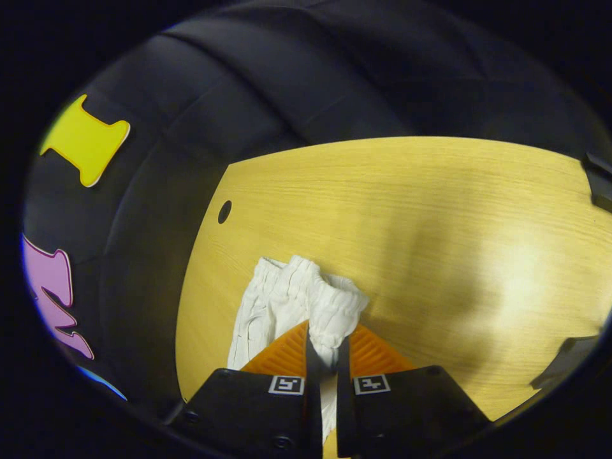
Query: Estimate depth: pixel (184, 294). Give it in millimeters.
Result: 440 millimeters
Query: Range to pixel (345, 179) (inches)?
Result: 7.9 inches
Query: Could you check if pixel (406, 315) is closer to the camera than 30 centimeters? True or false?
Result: True
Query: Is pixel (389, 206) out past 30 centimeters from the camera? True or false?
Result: False
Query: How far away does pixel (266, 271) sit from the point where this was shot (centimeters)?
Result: 21.1 centimeters
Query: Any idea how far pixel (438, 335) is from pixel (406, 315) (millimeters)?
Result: 31 millimeters
